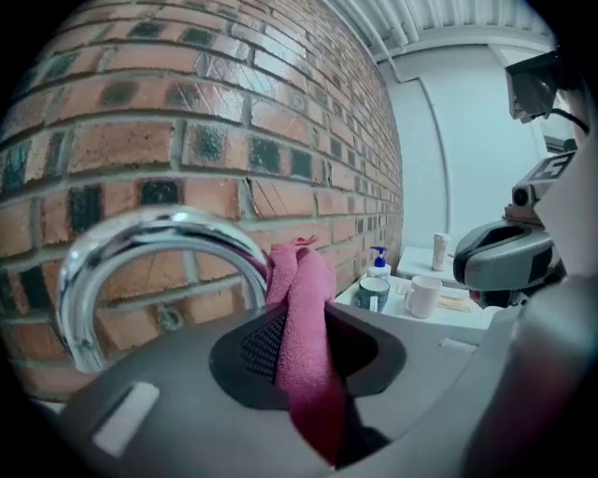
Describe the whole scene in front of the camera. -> A gripper is holding a pink cloth in front of a brick wall, with a curved chrome faucet on the left. Behind it, a white counter holds a mug, a pump bottle with a blue top and other containers. Part of a grey robot arm or similar equipment is visible on the right.
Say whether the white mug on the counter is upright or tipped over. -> The white mug is standing upright.
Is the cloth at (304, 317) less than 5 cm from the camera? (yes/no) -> no
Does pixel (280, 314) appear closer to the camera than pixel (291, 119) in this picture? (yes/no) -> yes
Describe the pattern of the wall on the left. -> Reddish-orange bricks with scattered dark ones and pale mortar lines
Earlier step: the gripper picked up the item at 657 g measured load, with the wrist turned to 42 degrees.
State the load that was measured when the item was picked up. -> 657 g
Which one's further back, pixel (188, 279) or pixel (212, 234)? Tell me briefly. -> Between pixel (188, 279) and pixel (212, 234), the object deeper in the scene is pixel (188, 279).
